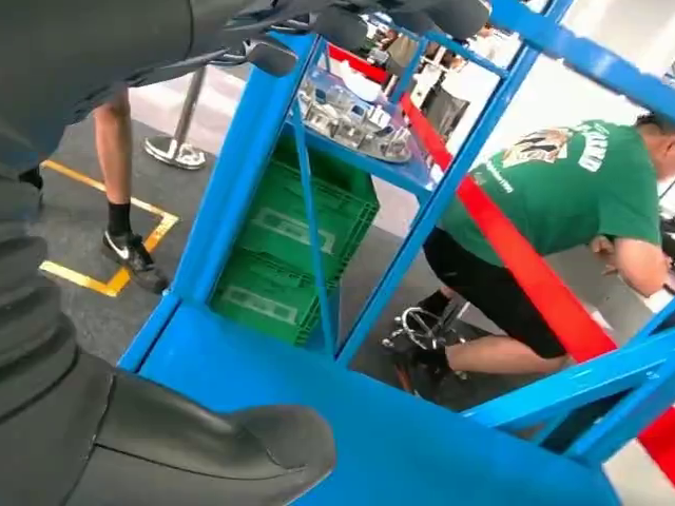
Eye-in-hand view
Give a pixel on the green shirt, and its distance along the optical axis in metres. If it isn't there, say "N/A". -> x=564, y=201, 1.18 meters
